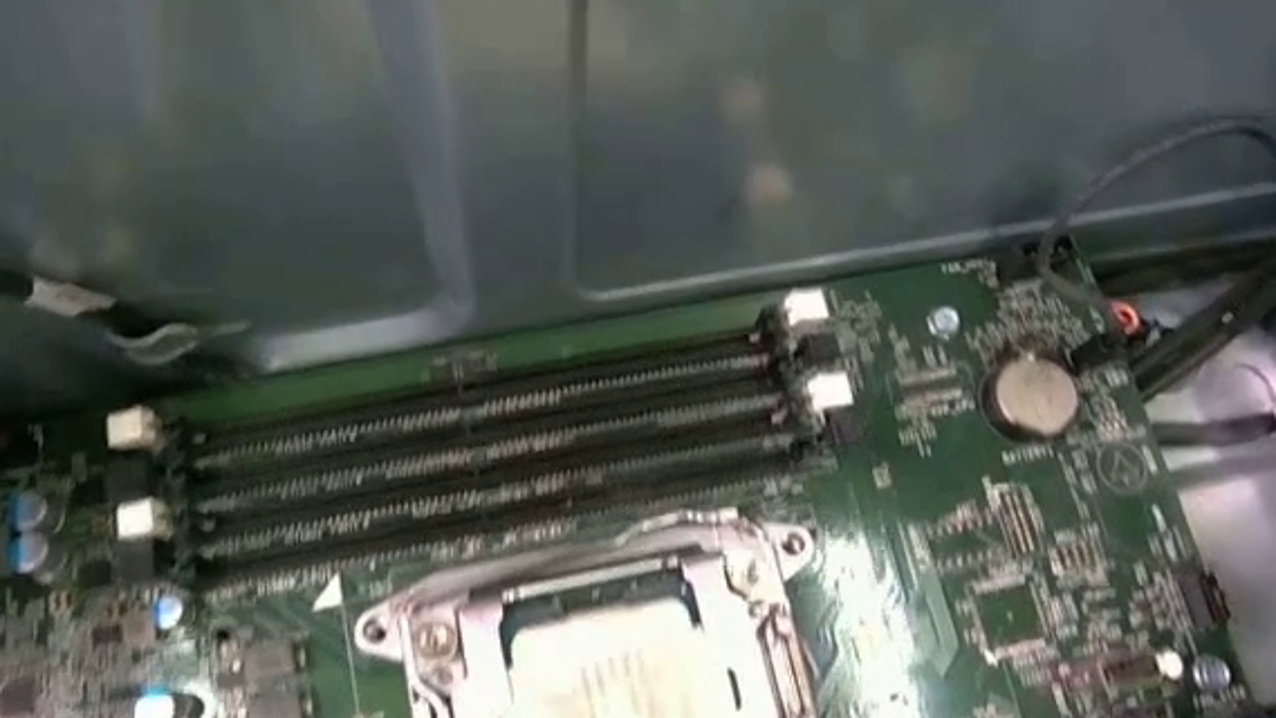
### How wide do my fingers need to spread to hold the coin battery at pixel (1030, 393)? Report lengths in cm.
approximately 2.3 cm

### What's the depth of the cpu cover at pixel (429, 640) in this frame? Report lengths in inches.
approximately 7.4 in

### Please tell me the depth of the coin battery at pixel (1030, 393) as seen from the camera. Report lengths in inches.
approximately 8.2 in

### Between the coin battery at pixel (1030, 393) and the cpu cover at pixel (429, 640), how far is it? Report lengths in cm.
approximately 15.0 cm

